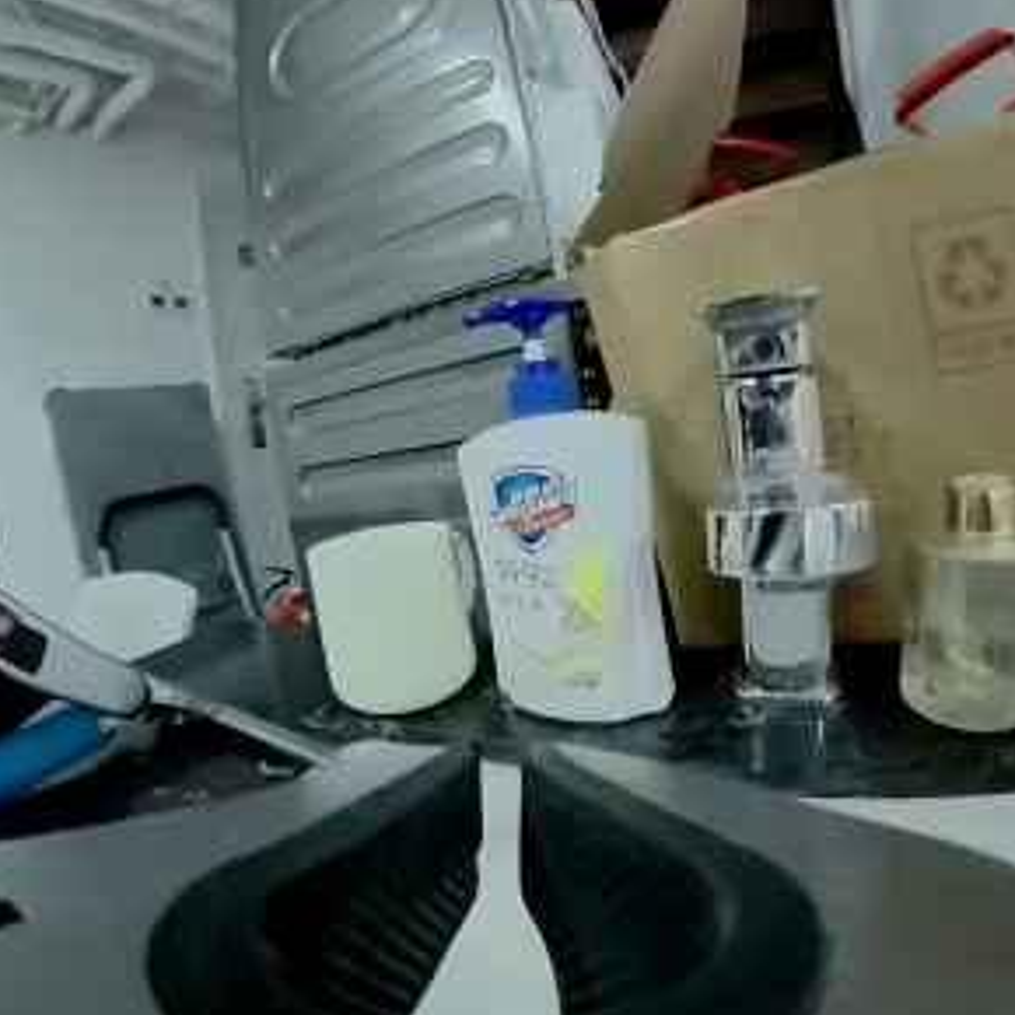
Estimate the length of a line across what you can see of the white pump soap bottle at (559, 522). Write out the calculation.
Physical size ≈ 19.9 cm
Endpoints: (537, 300), (580, 717)
Size in the image = √((580 - 537)² + (717 - 300)²) = 419 px
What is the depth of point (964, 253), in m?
0.18
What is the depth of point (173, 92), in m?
1.98
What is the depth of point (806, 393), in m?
0.20
